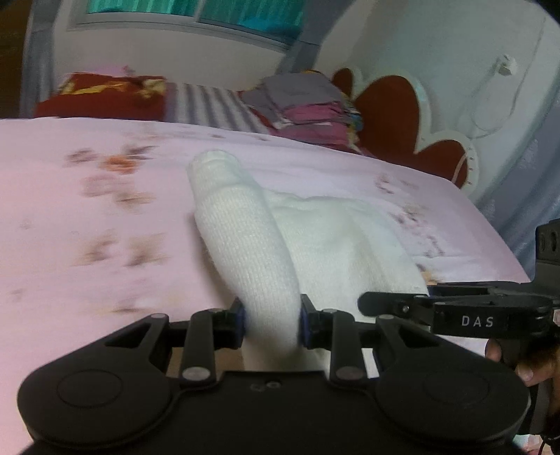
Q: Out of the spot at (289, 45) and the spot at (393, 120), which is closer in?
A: The spot at (393, 120)
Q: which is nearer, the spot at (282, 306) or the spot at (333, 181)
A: The spot at (282, 306)
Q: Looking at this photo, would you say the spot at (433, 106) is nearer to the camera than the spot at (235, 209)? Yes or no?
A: No
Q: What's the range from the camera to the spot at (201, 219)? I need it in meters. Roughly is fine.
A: 0.17 meters
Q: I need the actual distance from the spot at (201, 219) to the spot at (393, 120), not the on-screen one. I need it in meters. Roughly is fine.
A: 1.49 meters
